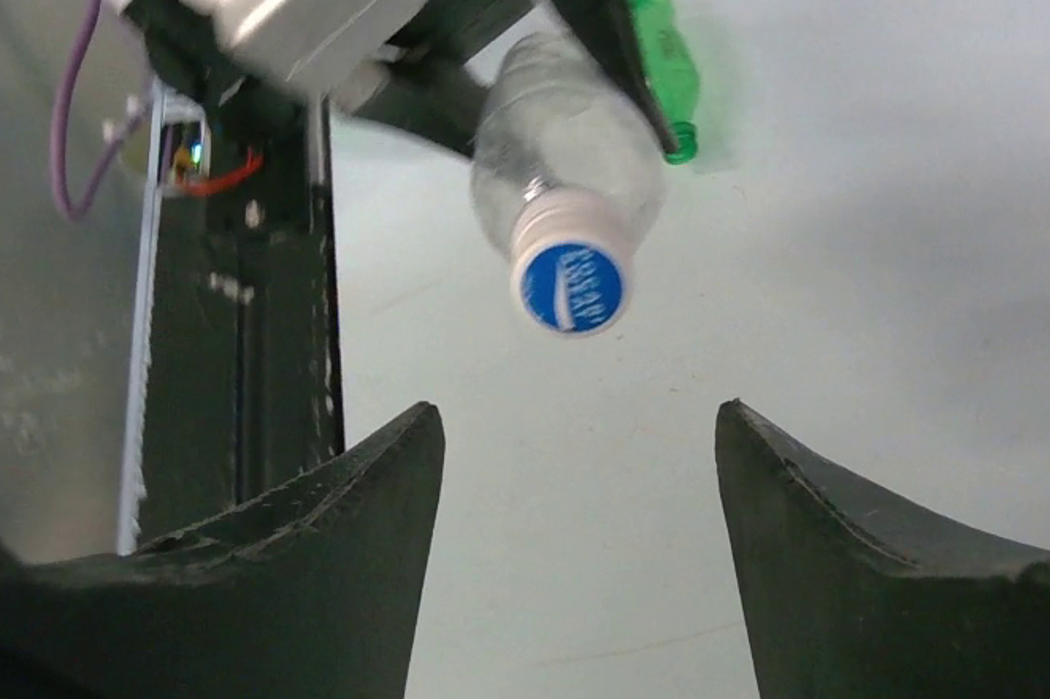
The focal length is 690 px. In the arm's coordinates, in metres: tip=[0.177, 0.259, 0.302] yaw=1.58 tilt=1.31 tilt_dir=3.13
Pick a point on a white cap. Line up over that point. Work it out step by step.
White cap: at (571, 252)
Going straight down, the gripper lands at: (560, 562)
Error right in the picture ≈ -0.002 m
Error up in the picture ≈ 0.036 m
Picture right, in the arm's axes = (cos(yaw), sin(yaw)) = (cos(1.58), sin(1.58)) = (-0.009, 1.000)
Picture up, in the arm's axes = (-sin(yaw), cos(yaw)) = (-1.000, -0.009)
Move = error right × picture right + error up × picture up = -0.002 × (-0.009, 1.000) + 0.036 × (-1.000, -0.009) = (-0.036, -0.002) m
New position = tip + move = (0.177, 0.259) + (-0.036, -0.002) = (0.141, 0.257) m
Distance to move = √((-0.036)² + (-0.002)²) = 0.036 m
Already lined up (within 0.02 m)? 0.036 ≥ 0.02, so no
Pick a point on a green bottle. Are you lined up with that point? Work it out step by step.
Green bottle: at (670, 67)
Going straight down, the gripper lands at: (560, 562)
Error right in the picture ≈ 0.078 m
Error up in the picture ≈ 0.340 m
Picture right, in the arm's axes = (cos(yaw), sin(yaw)) = (cos(1.58), sin(1.58)) = (-0.009, 1.000)
Picture up, in the arm's axes = (-sin(yaw), cos(yaw)) = (-1.000, -0.009)
Move = error right × picture right + error up × picture up = 0.078 × (-0.009, 1.000) + 0.340 × (-1.000, -0.009) = (-0.341, 0.075) m
New position = tip + move = (0.177, 0.259) + (-0.341, 0.075) = (-0.164, 0.334) m
Distance to move = √((-0.341)² + 0.075²) = 0.349 m
Lined up (within 0.02 m)? 0.349 ≥ 0.02, so no
